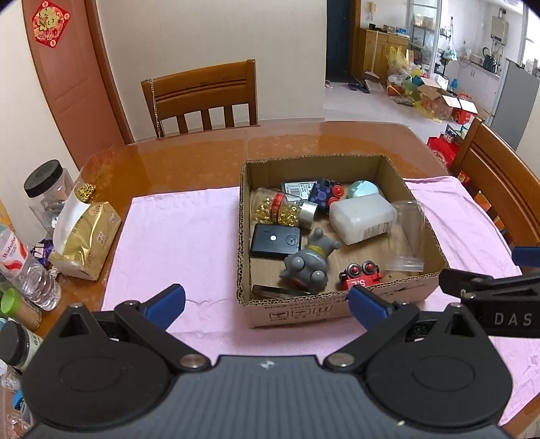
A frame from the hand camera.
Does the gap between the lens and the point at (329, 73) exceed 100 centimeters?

yes

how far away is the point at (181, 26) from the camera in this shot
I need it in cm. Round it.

Roughly 135 centimeters from the viewpoint.

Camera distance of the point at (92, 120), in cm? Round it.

Looks like 141 centimeters.

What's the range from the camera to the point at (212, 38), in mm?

Maybe 1471 millimeters.

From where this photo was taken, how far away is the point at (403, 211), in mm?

About 323 millimeters.

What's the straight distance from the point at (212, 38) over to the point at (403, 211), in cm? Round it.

~191 centimeters

